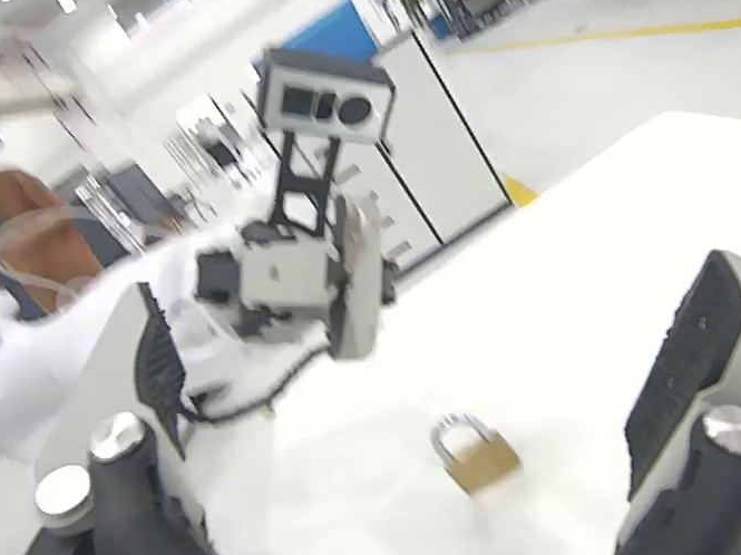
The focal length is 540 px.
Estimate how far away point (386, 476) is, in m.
0.428
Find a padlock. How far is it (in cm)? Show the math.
Position in the image: (487, 461)
Opposite edges: (444, 464), (498, 433)
Size in pixels = √((498 - 444)² + (464 - 433)²) = 62 px
Physical size ≈ 4.2 cm
Depth = focal length × physical size / size in pixels = 540 × 4.2 / 62 = 36.6 cm
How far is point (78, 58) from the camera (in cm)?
568.7
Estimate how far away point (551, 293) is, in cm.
48.7
